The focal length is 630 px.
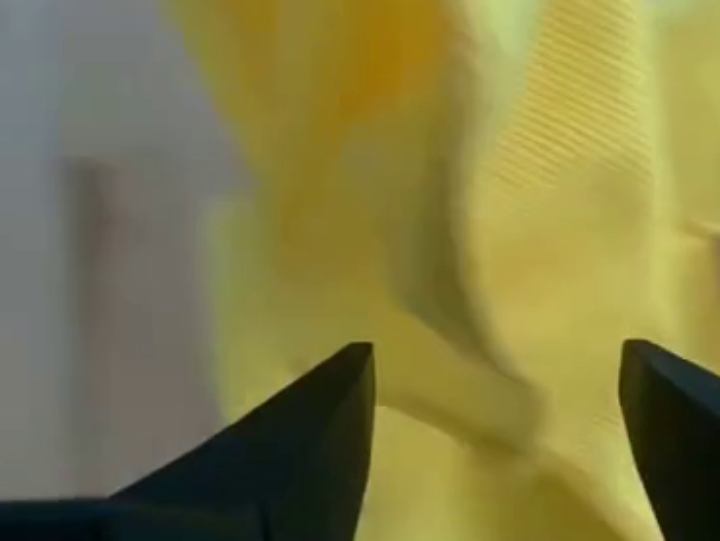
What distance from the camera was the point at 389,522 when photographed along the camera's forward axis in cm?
17.0

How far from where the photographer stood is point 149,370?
0.200 metres

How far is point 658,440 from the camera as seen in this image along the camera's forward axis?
0.086 metres

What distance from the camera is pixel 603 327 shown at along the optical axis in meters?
0.156

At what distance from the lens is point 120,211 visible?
213mm

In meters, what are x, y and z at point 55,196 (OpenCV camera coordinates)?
(-0.099, -0.025, 0.221)

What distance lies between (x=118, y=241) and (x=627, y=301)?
15.6 centimetres

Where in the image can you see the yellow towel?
(551, 200)

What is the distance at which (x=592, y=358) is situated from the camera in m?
0.156

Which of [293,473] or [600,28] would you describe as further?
[600,28]

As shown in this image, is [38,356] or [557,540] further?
[38,356]

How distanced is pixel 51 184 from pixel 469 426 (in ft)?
0.518

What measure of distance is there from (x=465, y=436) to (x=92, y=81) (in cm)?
17.1

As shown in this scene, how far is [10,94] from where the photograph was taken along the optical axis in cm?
23.5

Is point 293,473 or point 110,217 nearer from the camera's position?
point 293,473

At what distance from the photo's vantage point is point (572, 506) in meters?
0.155

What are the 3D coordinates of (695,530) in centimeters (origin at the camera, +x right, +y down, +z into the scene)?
(4.3, 3.3, 7.6)

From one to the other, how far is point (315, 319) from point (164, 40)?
0.367ft
